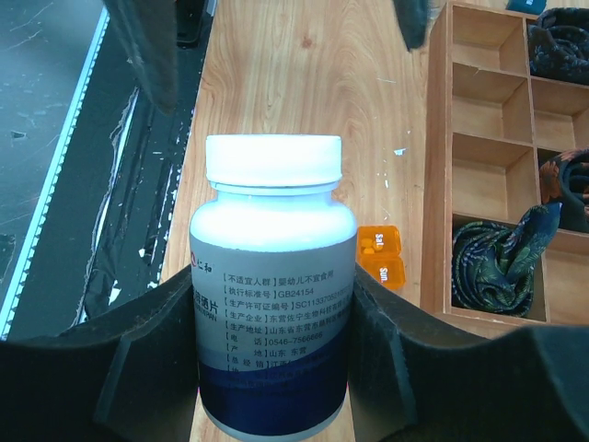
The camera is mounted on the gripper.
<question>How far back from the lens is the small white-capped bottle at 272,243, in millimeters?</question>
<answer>Around 86 mm.</answer>
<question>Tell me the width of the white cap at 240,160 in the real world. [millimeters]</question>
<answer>Looks like 12 mm.</answer>
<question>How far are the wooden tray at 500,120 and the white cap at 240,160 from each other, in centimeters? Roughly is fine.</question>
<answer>My estimate is 41 cm.</answer>
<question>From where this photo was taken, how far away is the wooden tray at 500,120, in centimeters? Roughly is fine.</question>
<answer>Approximately 40 cm.</answer>
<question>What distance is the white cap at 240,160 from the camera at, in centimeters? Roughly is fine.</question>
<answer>Depth: 9 cm.</answer>
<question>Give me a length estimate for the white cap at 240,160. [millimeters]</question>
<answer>It measures roughly 36 mm.</answer>
